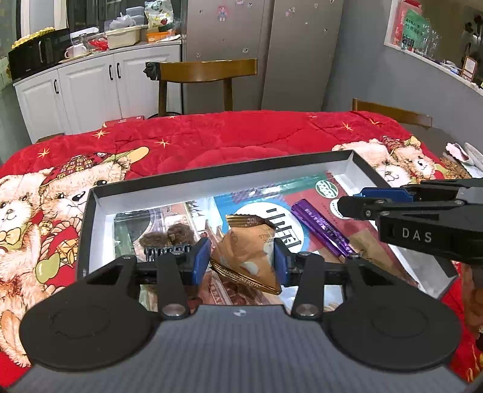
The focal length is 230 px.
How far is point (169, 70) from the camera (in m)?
0.778
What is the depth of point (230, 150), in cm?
31.4
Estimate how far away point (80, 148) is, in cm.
29.7
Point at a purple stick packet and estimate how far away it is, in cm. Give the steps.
Location: (321, 228)
Edge pixels: (316, 236), (330, 222)
Size in the image = √((330 - 316)² + (236 - 222)²) = 20 px
True size ≈ 1.9 cm
Depth = focal length × true size / size in the image = 230 × 1.9 / 20 = 21.9 cm
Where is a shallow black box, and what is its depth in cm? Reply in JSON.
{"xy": [91, 212], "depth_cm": 17.3}
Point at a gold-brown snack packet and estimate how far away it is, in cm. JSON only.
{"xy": [247, 257], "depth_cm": 13.4}
